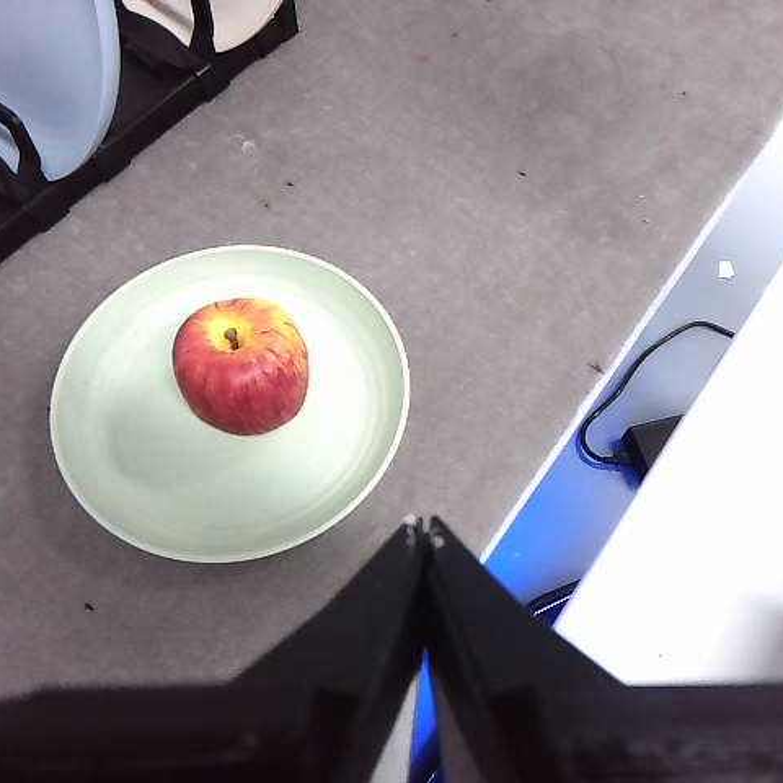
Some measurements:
Query: the apple how wide
Give it in centimeters.
Result: ~7 cm.
Query: Is the breadth of the green plate smaller than 40 cm? (Y/N)
Result: Y.
Query: Find the distance between the apple at (240, 366) and the green plate at (152, 472). Give it in centimeters.
Result: ~9 cm.
